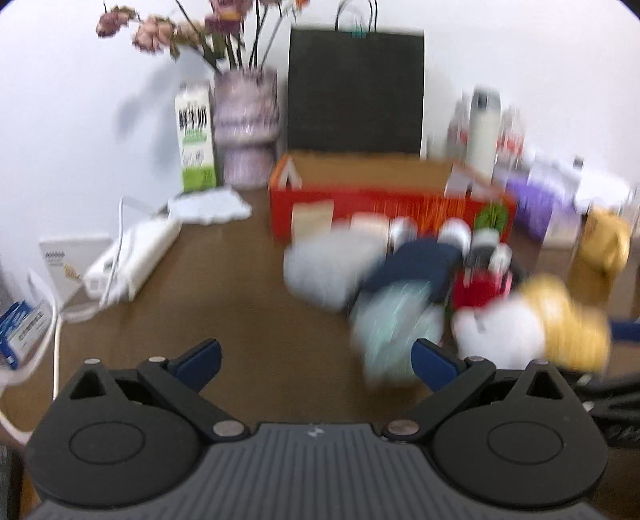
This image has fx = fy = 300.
I'd like the distance from the camera to the surface at (256, 180).
a) 0.315 meters b) 0.565 meters
b
Depth reading at the surface at (481, 390)?
a) 0.075 meters b) 0.049 meters
a
Report the depth value at the surface at (464, 166).
a) 0.115 meters b) 0.250 meters c) 0.540 meters d) 0.053 meters
c
Give an estimate of the distance between the surface at (534, 248) and the surface at (479, 320).
a) 0.299 meters b) 0.160 meters
a
